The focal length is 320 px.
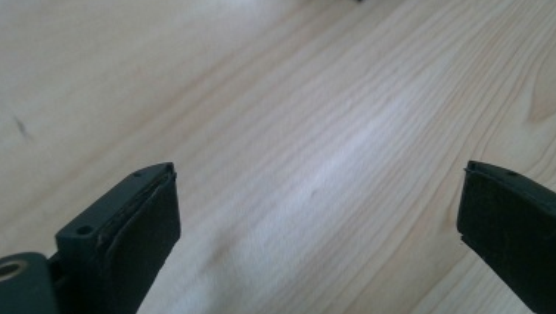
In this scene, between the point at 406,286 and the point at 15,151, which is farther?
the point at 15,151

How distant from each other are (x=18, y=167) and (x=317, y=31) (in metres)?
0.200

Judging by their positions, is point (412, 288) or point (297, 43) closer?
point (412, 288)

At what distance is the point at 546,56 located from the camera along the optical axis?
5.99 inches

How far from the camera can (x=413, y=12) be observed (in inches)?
6.86

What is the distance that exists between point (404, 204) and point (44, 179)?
20.6 cm

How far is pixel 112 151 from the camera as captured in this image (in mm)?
199

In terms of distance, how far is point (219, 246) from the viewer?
0.570 ft

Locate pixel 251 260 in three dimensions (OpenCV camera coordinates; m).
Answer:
(-0.014, 0.053, 0.164)

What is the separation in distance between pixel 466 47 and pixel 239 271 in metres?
0.161

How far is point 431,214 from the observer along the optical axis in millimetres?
139

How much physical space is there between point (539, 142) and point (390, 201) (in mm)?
70

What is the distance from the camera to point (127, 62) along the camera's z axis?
218 mm

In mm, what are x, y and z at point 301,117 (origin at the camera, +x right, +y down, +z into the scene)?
(13, -22, 180)

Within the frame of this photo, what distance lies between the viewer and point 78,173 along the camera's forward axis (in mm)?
196

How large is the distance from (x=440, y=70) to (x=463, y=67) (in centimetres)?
1.0

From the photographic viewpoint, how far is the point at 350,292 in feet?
0.465

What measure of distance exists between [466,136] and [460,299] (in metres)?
0.070

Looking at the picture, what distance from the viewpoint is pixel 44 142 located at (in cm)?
20.2

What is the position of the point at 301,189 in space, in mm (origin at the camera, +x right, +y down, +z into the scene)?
(12, 17, 166)
